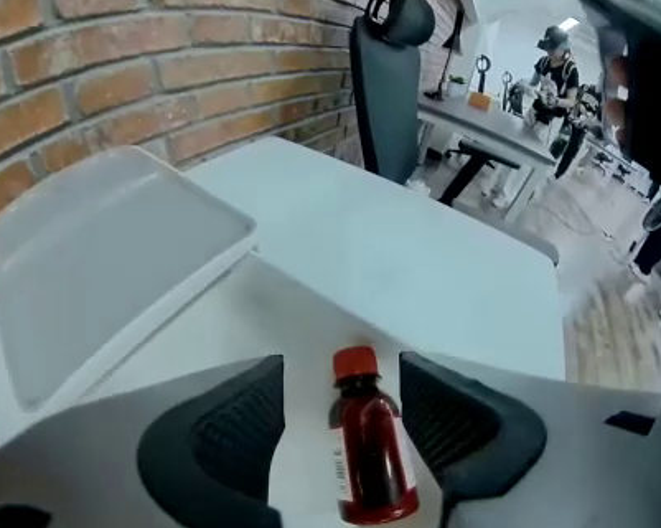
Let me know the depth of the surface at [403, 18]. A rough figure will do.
14 in
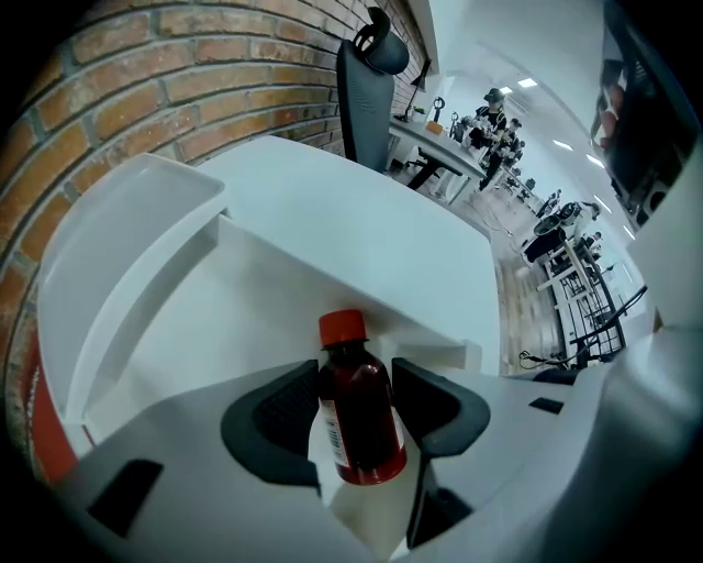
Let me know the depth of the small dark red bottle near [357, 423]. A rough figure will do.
3 in
